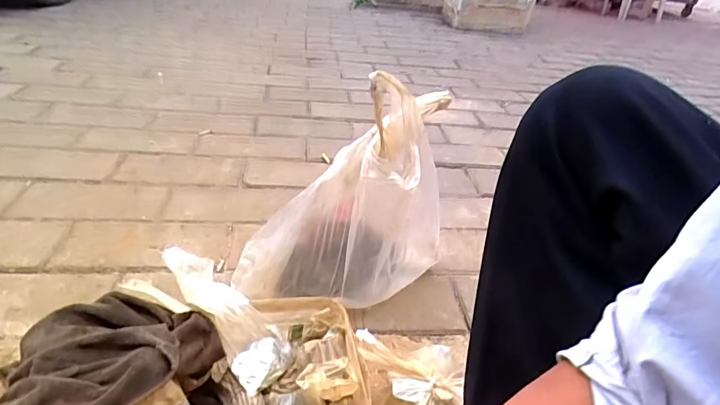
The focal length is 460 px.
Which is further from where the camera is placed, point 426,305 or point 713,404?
point 426,305

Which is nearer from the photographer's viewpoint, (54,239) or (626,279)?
(626,279)

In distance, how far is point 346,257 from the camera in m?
0.716

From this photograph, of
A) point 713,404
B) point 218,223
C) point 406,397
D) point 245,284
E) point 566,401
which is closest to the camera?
point 713,404

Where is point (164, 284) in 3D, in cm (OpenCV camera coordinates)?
(-33.8, 14.1, 79.5)

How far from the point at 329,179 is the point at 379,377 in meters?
0.293

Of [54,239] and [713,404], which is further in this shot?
[54,239]

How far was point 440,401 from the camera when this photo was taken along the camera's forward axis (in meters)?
0.513

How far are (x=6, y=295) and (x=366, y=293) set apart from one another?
1.874ft

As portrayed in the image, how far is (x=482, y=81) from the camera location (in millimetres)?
2071

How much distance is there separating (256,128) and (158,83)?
505 mm

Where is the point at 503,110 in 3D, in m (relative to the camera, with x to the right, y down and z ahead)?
(0.546, -0.350, 1.752)

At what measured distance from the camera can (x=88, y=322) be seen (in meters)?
0.538

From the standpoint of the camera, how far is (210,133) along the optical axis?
1.323 metres

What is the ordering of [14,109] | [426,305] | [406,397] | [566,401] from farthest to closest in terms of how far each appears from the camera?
[14,109] → [426,305] → [406,397] → [566,401]

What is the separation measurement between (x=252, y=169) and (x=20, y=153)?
0.574 meters

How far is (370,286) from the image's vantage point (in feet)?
2.533

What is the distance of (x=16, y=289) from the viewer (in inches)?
29.21

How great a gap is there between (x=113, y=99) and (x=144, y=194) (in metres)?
0.678

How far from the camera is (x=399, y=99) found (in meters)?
0.654

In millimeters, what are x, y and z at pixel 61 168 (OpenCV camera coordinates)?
(-699, -81, 1076)

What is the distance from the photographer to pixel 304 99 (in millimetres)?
1658

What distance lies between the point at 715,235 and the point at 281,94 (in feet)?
5.155
